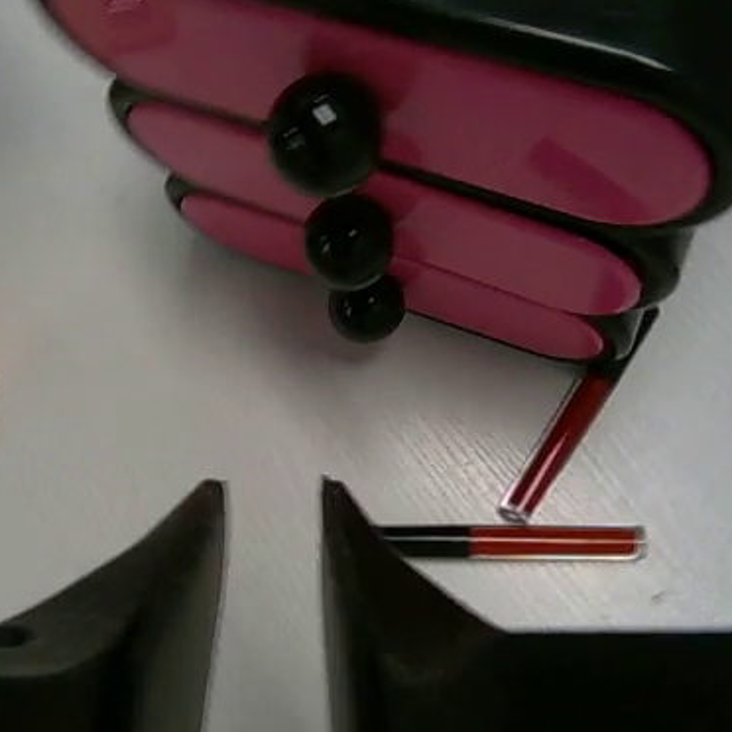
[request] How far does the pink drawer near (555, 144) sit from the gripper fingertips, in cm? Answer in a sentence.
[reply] The pink drawer near (555, 144) lies roughly 11 cm from the fingertips.
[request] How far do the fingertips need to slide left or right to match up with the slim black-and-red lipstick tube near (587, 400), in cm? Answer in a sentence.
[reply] Centering the tool tip on the slim black-and-red lipstick tube near (587, 400) calls for a sideways translation of 12 cm to the right.
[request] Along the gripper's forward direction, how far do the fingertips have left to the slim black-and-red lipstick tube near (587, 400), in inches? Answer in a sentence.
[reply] In the gripper's forward direction, the gap from the tips to the slim black-and-red lipstick tube near (587, 400) measures 5 in.
